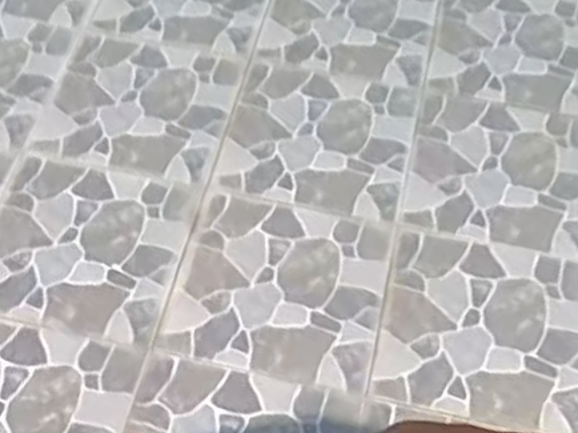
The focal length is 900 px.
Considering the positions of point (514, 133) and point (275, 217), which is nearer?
point (275, 217)

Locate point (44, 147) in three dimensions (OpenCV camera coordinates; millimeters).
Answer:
(-498, -139, 1821)

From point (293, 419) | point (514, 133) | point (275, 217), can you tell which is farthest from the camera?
point (514, 133)

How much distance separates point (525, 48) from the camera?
7.296 ft

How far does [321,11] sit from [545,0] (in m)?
0.632

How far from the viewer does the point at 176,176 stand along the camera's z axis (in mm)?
1829

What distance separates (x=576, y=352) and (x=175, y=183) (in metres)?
0.837

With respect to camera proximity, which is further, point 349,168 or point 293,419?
point 349,168

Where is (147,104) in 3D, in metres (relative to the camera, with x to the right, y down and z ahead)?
(-0.301, -0.233, 1.913)

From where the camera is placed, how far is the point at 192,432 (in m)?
1.514

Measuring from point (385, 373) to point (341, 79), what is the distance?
701 mm

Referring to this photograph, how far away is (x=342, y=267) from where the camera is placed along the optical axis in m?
1.740

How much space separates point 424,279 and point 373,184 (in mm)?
246

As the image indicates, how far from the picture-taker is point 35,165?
1791mm

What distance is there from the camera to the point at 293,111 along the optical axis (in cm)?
197.7

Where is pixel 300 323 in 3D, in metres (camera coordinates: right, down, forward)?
(0.020, 0.199, 1.654)

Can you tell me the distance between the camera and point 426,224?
6.000 feet

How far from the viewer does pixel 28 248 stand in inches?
66.33

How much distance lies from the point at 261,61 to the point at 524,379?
35.04 inches

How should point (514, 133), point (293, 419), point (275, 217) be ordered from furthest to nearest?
point (514, 133)
point (275, 217)
point (293, 419)

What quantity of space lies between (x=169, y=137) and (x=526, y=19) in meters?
0.979

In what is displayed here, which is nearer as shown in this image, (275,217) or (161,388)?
(161,388)

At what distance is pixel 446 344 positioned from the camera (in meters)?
1.667
